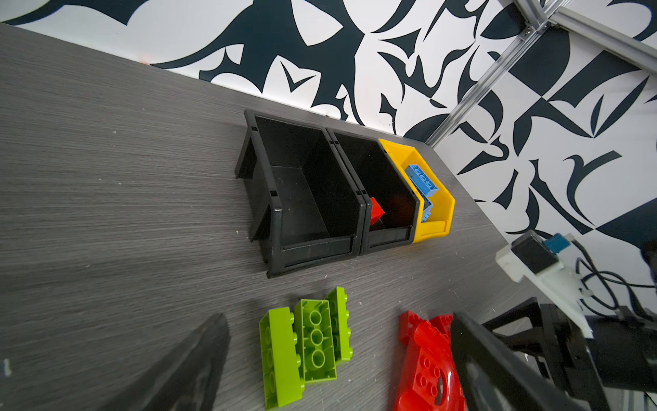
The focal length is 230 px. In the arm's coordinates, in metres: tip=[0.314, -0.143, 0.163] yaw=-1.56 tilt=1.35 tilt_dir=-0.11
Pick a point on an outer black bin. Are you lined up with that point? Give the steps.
Outer black bin: pixel (306, 203)
Spot straight below the gripper: (245, 399)
Gap right in the picture: about 0.025 m
Gap up in the picture: about 0.219 m
Picture right, in the arm's axes = (cos(yaw), sin(yaw)) = (cos(-1.56), sin(-1.56)) = (0.011, -1.000)
Picture up, in the arm's axes = (-sin(yaw), cos(yaw)) = (1.000, 0.011)
Move = gap right * picture right + gap up * picture up = 0.025 * (0.011, -1.000) + 0.219 * (1.000, 0.011) = (0.219, -0.023) m
Target = tip + move = (0.314, -0.143) + (0.219, -0.023) = (0.533, -0.166) m
Distance to move = sqrt(0.219^2 + (-0.023)^2) = 0.220 m
Lined up (within 0.02 m)? 0.220 >= 0.02, so no
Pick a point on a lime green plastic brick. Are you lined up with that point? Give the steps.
Lime green plastic brick: pixel (313, 333)
Spot straight below the gripper: (245, 399)
Gap right in the picture: about 0.047 m
Gap up in the picture: about 0.048 m
Picture right, in the arm's axes = (cos(yaw), sin(yaw)) = (cos(-1.56), sin(-1.56)) = (0.011, -1.000)
Picture up, in the arm's axes = (-sin(yaw), cos(yaw)) = (1.000, 0.011)
Move = gap right * picture right + gap up * picture up = 0.047 * (0.011, -1.000) + 0.048 * (1.000, 0.011) = (0.049, -0.046) m
Target = tip + move = (0.314, -0.143) + (0.049, -0.046) = (0.363, -0.189) m
Distance to move = sqrt(0.049^2 + (-0.046)^2) = 0.067 m
Lined up (within 0.02 m)? 0.067 >= 0.02, so no
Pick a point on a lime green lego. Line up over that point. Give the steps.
Lime green lego: pixel (336, 298)
Spot straight below the gripper: (245, 399)
Gap right in the picture: about 0.067 m
Gap up in the picture: about 0.080 m
Picture right, in the arm's axes = (cos(yaw), sin(yaw)) = (cos(-1.56), sin(-1.56)) = (0.011, -1.000)
Picture up, in the arm's axes = (-sin(yaw), cos(yaw)) = (1.000, 0.011)
Move = gap right * picture right + gap up * picture up = 0.067 * (0.011, -1.000) + 0.080 * (1.000, 0.011) = (0.081, -0.066) m
Target = tip + move = (0.314, -0.143) + (0.081, -0.066) = (0.395, -0.209) m
Distance to move = sqrt(0.081^2 + (-0.066)^2) = 0.104 m
Lined up to begin with (within 0.02 m)? 0.104 >= 0.02, so no
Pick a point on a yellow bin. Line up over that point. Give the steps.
Yellow bin: pixel (404, 156)
Spot straight below the gripper: (245, 399)
Gap right in the picture: about 0.209 m
Gap up in the picture: about 0.391 m
Picture right, in the arm's axes = (cos(yaw), sin(yaw)) = (cos(-1.56), sin(-1.56)) = (0.011, -1.000)
Picture up, in the arm's axes = (-sin(yaw), cos(yaw)) = (1.000, 0.011)
Move = gap right * picture right + gap up * picture up = 0.209 * (0.011, -1.000) + 0.391 * (1.000, 0.011) = (0.393, -0.205) m
Target = tip + move = (0.314, -0.143) + (0.393, -0.205) = (0.707, -0.348) m
Distance to move = sqrt(0.393^2 + (-0.205)^2) = 0.443 m
Lined up to begin with (within 0.02 m)? 0.443 >= 0.02, so no
